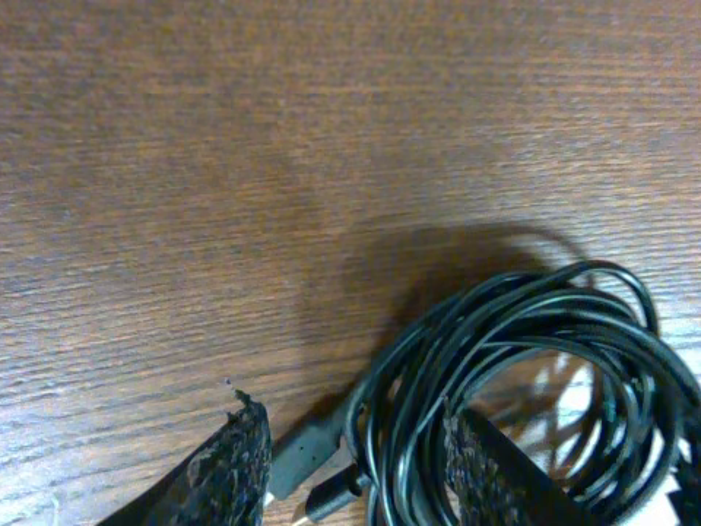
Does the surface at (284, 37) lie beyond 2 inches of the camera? Yes
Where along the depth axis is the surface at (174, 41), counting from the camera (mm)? 114
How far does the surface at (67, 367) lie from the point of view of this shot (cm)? 12.2
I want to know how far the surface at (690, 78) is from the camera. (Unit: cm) 13.7
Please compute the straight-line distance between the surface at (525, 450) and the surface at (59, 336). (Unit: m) 0.138
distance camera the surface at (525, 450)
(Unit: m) 0.149
